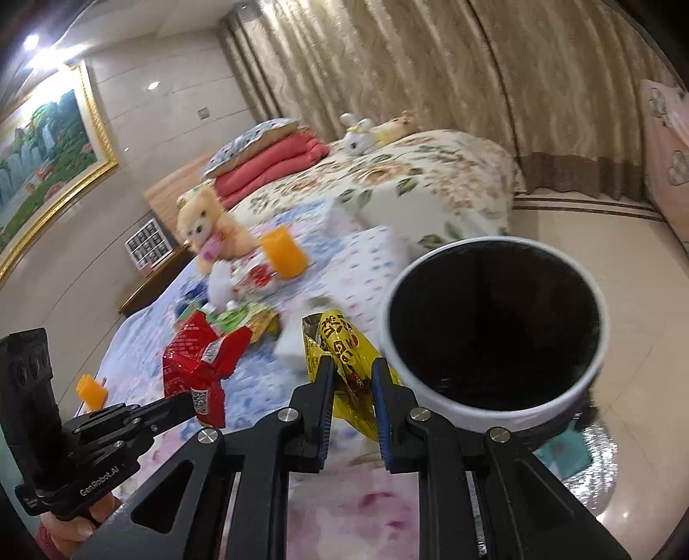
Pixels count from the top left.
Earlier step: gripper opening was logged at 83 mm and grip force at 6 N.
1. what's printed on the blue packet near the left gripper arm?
That packet is red, not blue; it has a QR code on it.
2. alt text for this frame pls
Black gripper jaws hold a shiny wrapper beside an open bin in a bedroom with plush toys.
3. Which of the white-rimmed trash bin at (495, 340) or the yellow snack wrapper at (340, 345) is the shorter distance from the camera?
The yellow snack wrapper
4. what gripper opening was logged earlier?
83 mm
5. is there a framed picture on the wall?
Yes, a gold-framed landscape picture hangs on the left wall.
